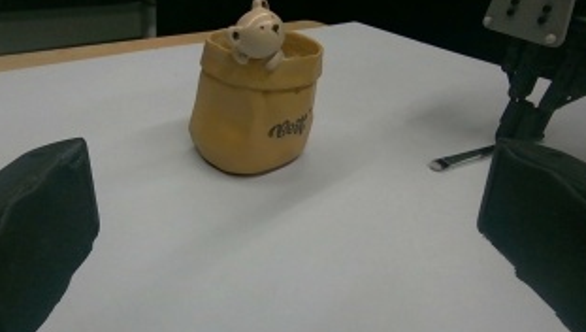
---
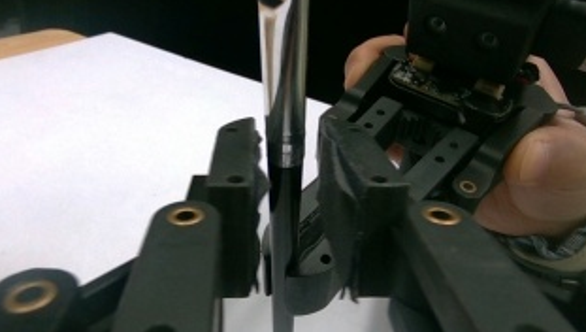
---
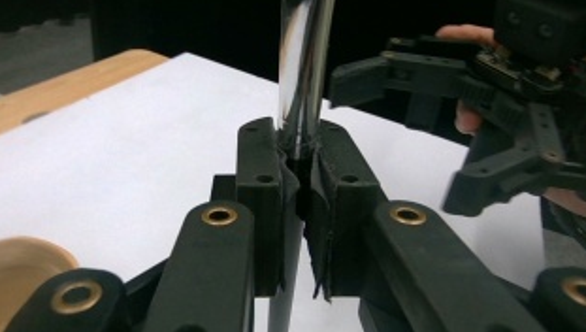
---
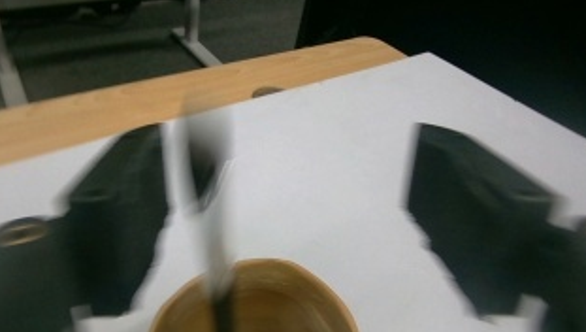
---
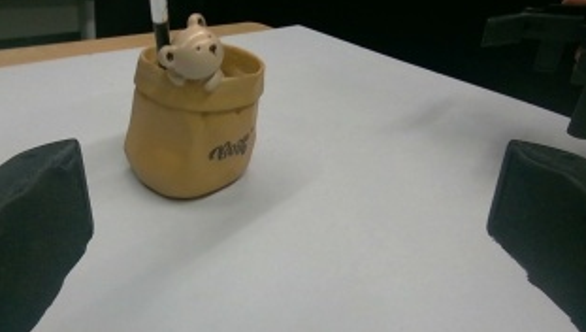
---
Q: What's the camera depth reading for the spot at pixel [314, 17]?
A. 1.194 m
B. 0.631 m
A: A
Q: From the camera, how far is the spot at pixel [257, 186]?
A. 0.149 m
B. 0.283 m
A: B
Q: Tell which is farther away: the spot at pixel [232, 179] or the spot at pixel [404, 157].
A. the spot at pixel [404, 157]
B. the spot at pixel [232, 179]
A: A
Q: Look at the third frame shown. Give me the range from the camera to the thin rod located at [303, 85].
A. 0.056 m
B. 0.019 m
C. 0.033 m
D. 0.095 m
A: D
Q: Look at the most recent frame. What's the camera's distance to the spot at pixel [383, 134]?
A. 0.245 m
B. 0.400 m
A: B
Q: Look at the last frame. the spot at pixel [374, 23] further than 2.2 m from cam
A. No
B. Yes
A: A
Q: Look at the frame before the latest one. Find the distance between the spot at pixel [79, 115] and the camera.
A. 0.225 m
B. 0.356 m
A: B
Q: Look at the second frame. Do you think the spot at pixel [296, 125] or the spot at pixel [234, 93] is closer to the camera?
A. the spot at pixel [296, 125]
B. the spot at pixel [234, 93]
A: A
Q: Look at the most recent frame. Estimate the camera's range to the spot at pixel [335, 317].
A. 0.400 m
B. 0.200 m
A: B
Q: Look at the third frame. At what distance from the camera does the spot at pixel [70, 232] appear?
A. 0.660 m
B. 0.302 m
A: B
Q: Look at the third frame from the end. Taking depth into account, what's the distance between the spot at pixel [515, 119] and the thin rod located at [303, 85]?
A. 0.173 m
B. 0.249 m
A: A
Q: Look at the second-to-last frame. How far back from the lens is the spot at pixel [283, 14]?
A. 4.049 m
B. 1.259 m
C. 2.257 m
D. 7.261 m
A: C
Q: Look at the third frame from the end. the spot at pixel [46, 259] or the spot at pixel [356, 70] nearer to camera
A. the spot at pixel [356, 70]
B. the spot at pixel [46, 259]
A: B
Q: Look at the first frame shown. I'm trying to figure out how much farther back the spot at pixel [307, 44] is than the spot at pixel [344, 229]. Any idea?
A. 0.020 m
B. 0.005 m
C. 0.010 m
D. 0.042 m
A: D
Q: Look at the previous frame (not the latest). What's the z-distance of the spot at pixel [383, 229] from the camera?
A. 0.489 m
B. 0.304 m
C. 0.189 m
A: B
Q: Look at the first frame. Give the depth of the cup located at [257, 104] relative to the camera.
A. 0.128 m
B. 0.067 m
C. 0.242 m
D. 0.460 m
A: C
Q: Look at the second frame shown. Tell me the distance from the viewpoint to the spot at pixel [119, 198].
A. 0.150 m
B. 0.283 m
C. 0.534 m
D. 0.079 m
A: B
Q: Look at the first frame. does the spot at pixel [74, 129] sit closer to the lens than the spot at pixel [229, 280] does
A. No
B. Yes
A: A
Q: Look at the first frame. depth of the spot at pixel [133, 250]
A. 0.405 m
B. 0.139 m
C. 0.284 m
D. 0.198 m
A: D
